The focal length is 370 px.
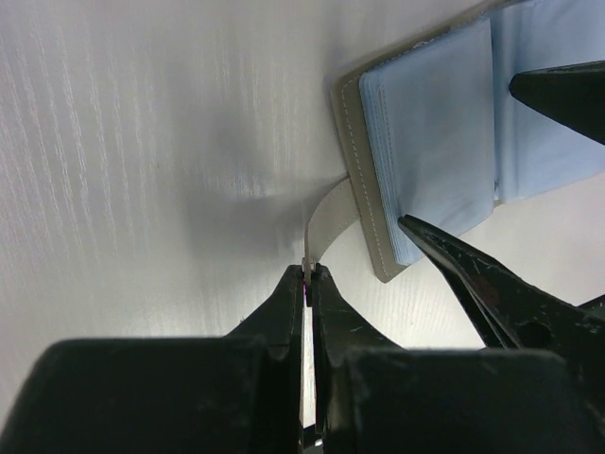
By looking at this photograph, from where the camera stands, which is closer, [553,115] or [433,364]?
[433,364]

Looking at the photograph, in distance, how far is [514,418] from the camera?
0.097ft

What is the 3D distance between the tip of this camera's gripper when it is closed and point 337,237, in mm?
25

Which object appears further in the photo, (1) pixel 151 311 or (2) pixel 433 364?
(1) pixel 151 311

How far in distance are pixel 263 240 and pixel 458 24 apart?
0.12 m

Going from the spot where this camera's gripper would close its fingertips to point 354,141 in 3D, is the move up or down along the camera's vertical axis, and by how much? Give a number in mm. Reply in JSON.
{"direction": "up", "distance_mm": 54}

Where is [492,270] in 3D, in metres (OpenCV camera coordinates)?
(0.057, 0.013, 0.114)

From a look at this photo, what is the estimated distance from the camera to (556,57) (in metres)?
0.16

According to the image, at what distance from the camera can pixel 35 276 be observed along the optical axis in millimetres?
115

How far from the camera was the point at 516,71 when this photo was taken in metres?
0.16

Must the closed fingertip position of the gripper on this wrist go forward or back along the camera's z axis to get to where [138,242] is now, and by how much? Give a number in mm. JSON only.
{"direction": "back", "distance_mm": 23}

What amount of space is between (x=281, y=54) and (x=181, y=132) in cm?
4.2

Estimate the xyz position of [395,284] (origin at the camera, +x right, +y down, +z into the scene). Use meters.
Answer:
(0.047, 0.030, 0.198)

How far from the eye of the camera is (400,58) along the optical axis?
5.42 inches

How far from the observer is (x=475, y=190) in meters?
0.18

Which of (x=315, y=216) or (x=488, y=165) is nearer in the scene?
(x=315, y=216)

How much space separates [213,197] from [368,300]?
102 mm

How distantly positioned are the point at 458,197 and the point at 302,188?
81 millimetres

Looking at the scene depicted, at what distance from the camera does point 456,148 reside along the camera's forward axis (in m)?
0.17

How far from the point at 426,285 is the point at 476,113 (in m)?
0.10

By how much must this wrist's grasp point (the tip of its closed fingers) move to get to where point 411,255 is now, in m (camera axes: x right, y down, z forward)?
(0.050, -0.005, 0.031)

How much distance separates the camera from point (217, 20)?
111 mm

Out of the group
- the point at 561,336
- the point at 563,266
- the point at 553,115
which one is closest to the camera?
the point at 561,336

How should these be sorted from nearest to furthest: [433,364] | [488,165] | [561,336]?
[433,364]
[561,336]
[488,165]

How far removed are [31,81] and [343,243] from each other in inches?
4.88

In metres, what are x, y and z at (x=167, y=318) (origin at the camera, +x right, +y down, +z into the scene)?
(-0.054, 0.035, 0.143)

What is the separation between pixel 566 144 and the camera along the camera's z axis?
182mm
